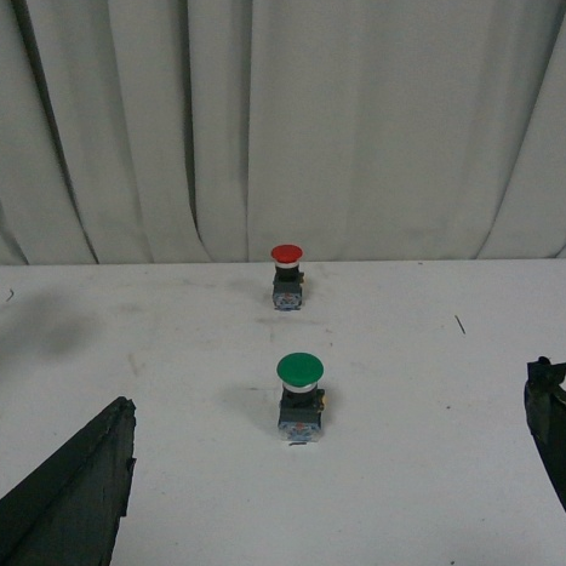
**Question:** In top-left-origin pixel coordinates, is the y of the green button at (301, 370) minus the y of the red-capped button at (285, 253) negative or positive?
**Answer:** positive

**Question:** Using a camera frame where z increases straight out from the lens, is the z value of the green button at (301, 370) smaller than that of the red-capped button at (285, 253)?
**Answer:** yes

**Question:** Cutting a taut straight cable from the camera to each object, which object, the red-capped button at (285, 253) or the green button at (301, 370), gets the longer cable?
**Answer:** the red-capped button

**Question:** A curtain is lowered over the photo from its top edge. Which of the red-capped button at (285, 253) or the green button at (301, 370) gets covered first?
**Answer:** the red-capped button

